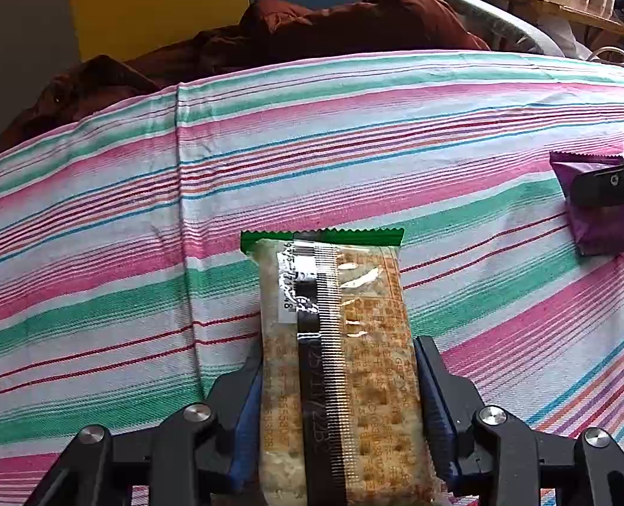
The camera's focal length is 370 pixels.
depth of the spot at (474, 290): 140 millimetres
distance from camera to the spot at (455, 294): 139 millimetres
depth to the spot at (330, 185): 181 millimetres
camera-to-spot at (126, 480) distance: 64 millimetres
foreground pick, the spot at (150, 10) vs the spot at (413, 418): the spot at (413, 418)
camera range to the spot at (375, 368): 98 millimetres
